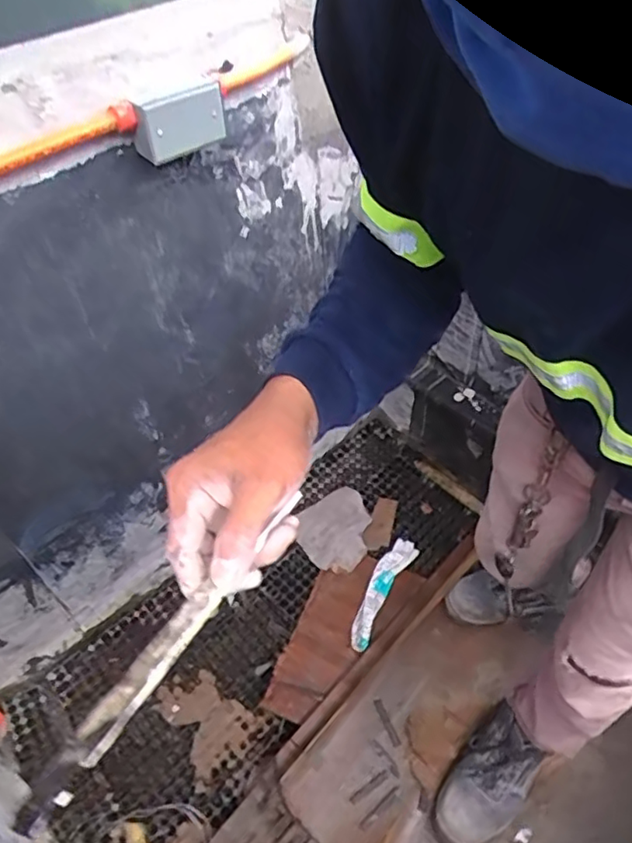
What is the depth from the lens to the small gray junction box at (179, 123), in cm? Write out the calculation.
Edges: (133, 139), (224, 110)
Physical size across the view ~ 12.8 cm
Size in pixels = sqrt((224 - 133)**2 + (139 - 110)**2) = 96 px
Focal length ~ 600 px
Depth = focal length * physical size / size in pixels = 600 * 12.8 / 96 = 80.0 cm
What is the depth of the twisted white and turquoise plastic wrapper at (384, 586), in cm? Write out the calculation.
Edges: (408, 540), (350, 645)
Physical size across the view ~ 26.4 cm
Size in pixels = sqrt((408 - 350)**2 + (645 - 540)**2) = 120 px
Depth = focal length * physical size / size in pixels = 600 * 26.4 / 120 = 132.0 cm
